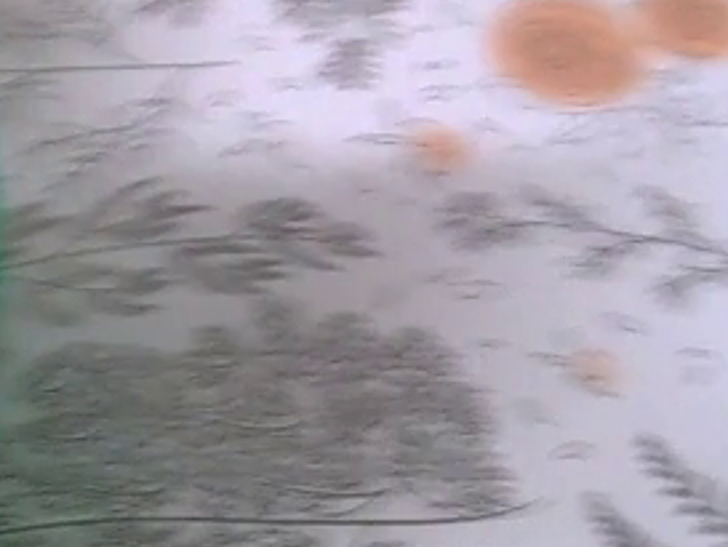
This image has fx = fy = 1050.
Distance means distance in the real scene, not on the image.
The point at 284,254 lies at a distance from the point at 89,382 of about 0.056 meters.
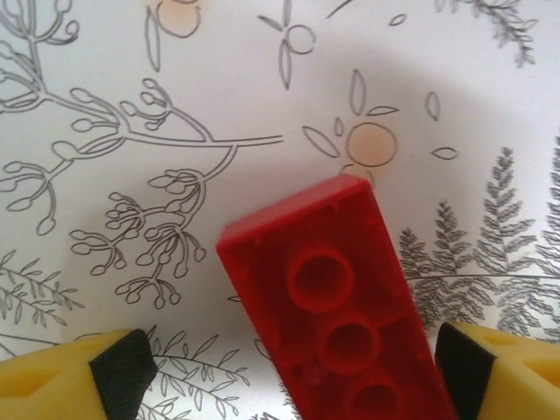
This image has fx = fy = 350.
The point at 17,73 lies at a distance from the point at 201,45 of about 0.042 meters.
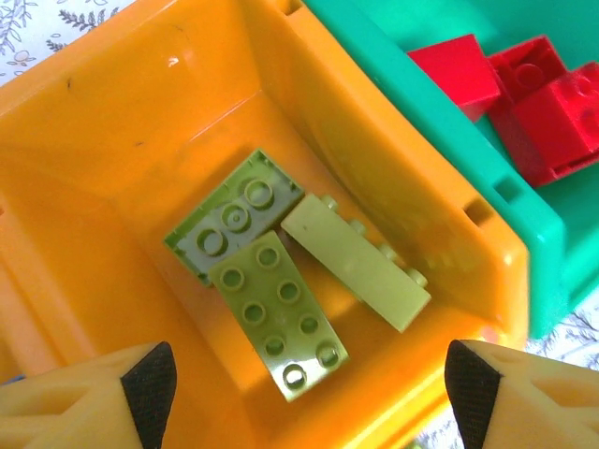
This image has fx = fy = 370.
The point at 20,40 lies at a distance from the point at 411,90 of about 0.229 meters.
